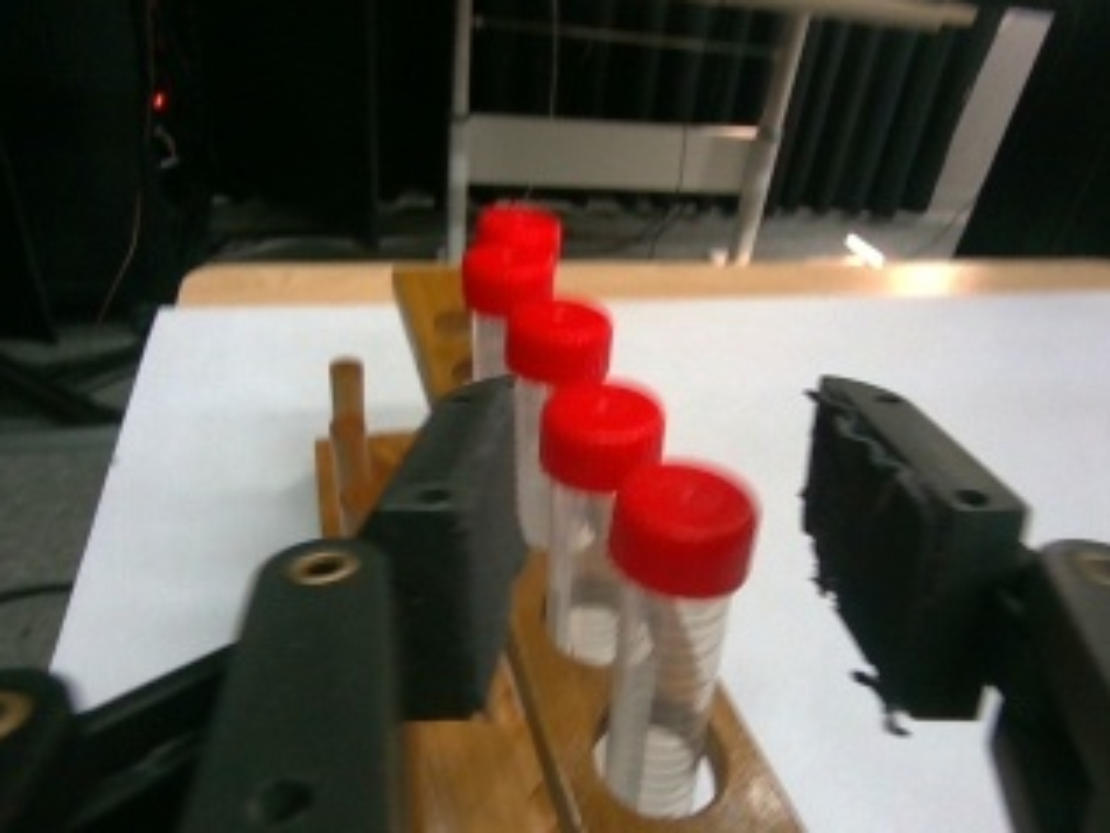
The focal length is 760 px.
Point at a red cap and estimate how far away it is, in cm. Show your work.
Pixel: (684, 509)
Endpoints: (612, 518), (751, 541)
Apparent span = √((751 - 612)² + (541 - 518)²) = 141 px
Actual span ≈ 1.6 cm
Distance = focal length · actual span / apparent span = 760 · 1.6 / 141 = 8.6 cm
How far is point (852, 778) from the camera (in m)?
0.221
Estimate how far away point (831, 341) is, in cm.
45.7
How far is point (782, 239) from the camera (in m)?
2.326
